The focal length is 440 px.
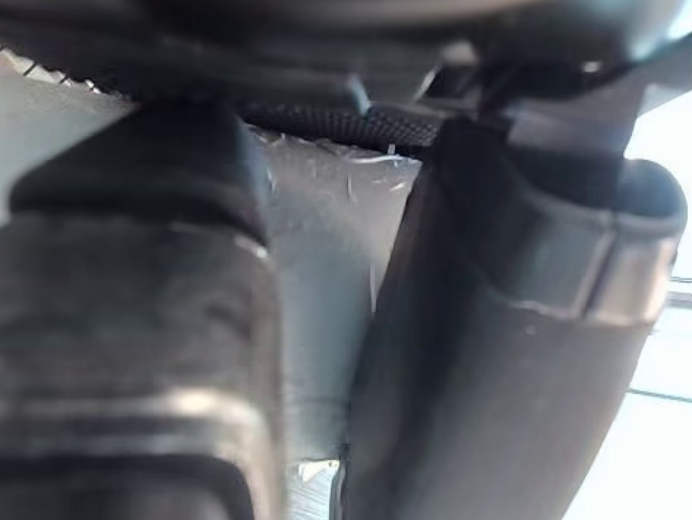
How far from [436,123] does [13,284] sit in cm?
6.3

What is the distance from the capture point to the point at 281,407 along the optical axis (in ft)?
0.233

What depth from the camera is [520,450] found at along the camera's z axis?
0.062 meters

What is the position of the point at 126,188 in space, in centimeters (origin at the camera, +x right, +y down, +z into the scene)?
(-3.0, -1.0, 6.2)

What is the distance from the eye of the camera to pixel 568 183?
50 millimetres

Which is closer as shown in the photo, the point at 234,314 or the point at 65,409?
the point at 65,409

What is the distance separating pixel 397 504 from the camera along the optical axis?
0.232 ft

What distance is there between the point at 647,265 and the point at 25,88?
3.99 inches

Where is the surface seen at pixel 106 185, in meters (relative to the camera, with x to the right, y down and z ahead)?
(-0.032, -0.010, 0.062)

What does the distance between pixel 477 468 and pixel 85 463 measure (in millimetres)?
49

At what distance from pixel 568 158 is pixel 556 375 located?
2.8cm

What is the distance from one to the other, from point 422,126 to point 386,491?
6.2 centimetres

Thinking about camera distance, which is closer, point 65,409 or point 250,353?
point 65,409

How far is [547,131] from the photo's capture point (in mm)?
53

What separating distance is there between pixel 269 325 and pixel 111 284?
24 mm

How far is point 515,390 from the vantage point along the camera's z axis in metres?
0.058

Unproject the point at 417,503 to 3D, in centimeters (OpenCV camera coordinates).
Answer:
(1.1, 3.7, 6.8)

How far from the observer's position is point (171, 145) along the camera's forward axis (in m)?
0.069

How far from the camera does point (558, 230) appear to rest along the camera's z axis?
0.048m

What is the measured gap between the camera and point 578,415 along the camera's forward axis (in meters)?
0.059
